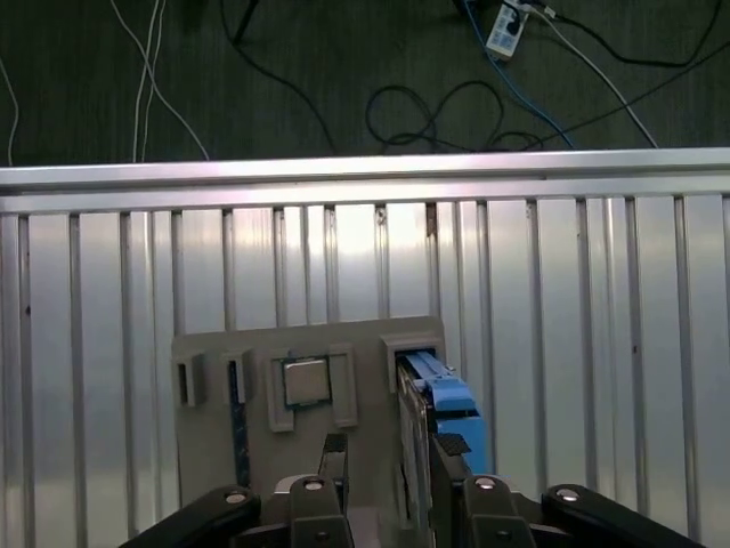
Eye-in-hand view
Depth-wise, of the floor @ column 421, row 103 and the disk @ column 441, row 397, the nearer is the disk.
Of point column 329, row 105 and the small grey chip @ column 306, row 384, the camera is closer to the small grey chip @ column 306, row 384.
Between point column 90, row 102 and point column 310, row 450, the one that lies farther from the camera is point column 90, row 102.
